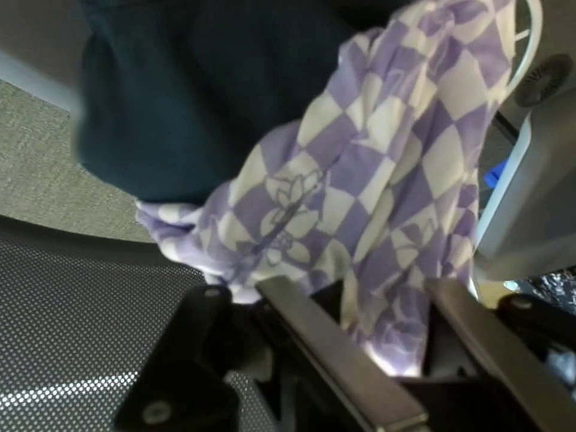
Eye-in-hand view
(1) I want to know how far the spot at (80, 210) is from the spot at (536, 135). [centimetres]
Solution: 144.3 centimetres
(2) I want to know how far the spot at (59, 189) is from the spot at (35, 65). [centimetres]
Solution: 121.4 centimetres
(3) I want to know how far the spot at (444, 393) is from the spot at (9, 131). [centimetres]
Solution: 148.7 centimetres
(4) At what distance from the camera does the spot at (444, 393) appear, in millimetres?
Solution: 86 millimetres
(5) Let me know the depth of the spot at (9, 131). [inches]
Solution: 50.6 inches
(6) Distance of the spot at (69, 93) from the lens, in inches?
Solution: 16.5 inches
